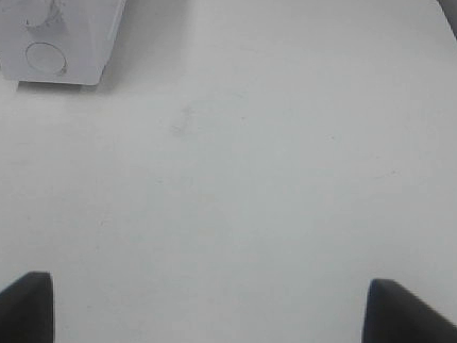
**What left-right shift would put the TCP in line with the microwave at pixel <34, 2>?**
Left 14.1 cm

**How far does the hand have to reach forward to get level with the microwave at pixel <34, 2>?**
36.2 cm

